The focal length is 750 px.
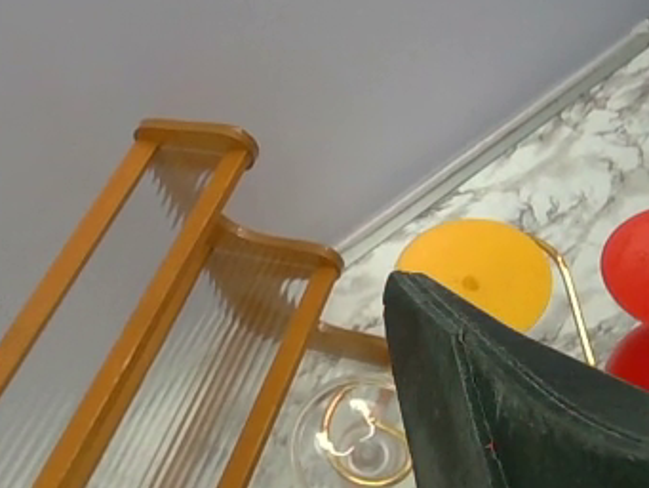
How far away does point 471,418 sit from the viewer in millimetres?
107

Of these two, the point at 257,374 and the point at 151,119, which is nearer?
the point at 151,119

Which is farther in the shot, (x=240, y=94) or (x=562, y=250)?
(x=562, y=250)

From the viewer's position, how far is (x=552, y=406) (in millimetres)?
86

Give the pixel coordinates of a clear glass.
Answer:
[358, 445]

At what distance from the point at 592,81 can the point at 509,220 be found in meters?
0.239

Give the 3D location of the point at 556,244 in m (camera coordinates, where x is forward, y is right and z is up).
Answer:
(0.802, 0.234, 0.000)

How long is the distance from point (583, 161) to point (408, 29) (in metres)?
0.261

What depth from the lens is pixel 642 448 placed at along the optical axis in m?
0.068

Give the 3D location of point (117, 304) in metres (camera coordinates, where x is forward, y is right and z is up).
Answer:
(0.679, -0.193, -0.056)

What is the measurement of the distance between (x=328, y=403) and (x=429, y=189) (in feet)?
1.848

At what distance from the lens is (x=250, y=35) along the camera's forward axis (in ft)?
2.103

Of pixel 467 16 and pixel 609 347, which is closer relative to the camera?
pixel 609 347

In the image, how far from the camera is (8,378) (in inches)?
18.66

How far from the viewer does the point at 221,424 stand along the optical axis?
74.8 centimetres

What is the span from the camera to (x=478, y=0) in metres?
0.788

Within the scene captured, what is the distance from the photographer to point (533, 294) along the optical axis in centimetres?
36.8

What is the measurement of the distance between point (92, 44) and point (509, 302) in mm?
371
